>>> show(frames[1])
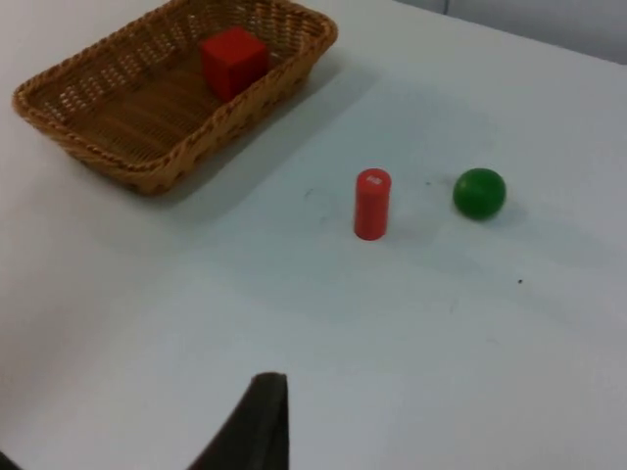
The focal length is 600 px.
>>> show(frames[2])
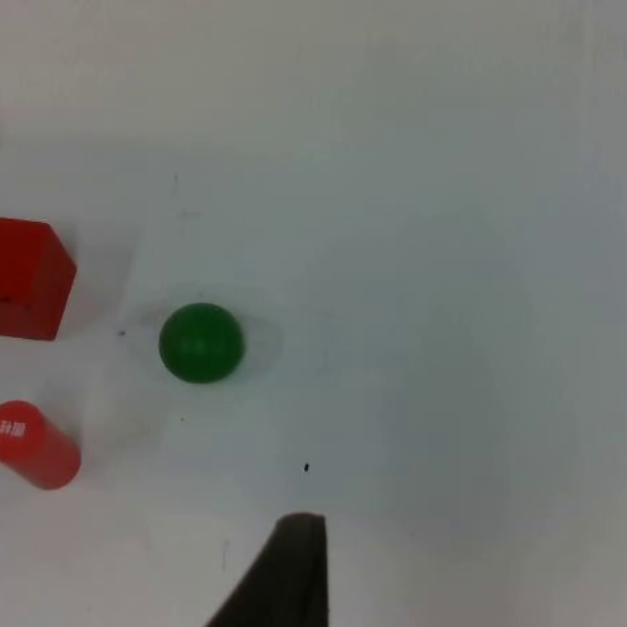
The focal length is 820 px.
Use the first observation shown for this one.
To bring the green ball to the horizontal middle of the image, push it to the left.
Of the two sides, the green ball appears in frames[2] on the left.
